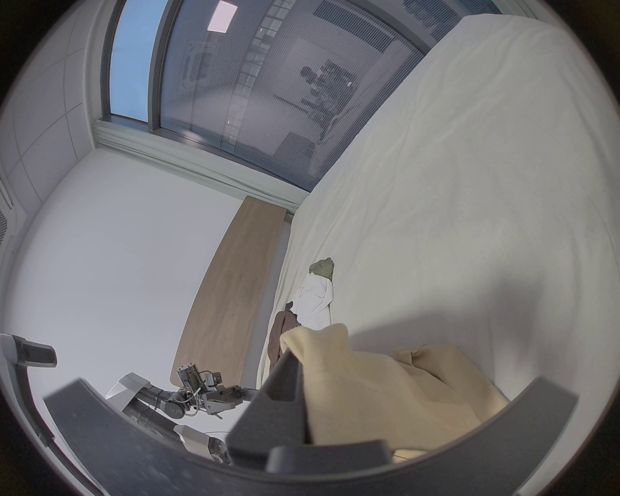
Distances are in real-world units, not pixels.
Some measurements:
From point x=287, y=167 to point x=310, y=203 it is 18.5 in.
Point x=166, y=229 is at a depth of 39.3 in.
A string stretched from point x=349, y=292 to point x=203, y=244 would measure 43.9 in.
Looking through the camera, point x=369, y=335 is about 12.9 in away.
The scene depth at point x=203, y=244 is 43.3 in.
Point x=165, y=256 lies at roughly 36.6 in from the camera.
